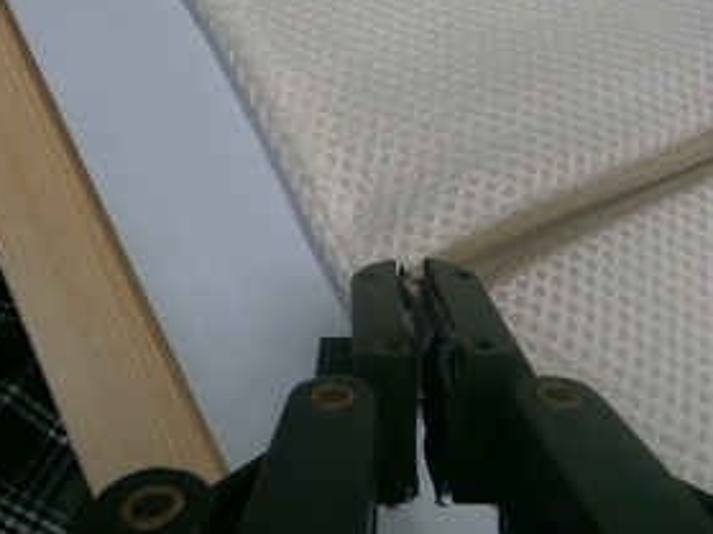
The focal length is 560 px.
Query: Need the closer of point (458, 353) and point (1, 246) to the camera.
Result: Point (458, 353), I think.
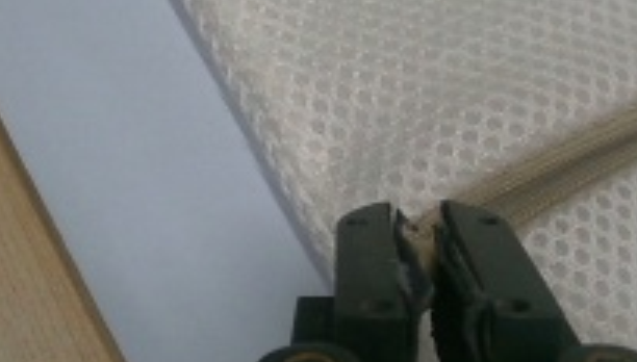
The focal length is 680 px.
Query: Need the closer of point (332, 154) and point (51, 20) to the camera.
Result: Point (332, 154), I think.
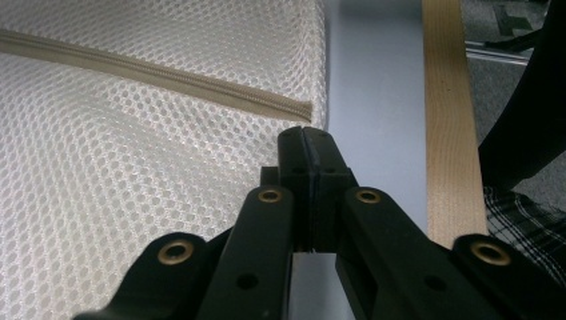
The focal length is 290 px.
Query: Need the closer of point (377, 156) and point (454, 80) to the camera.
Result: Point (377, 156), I think.
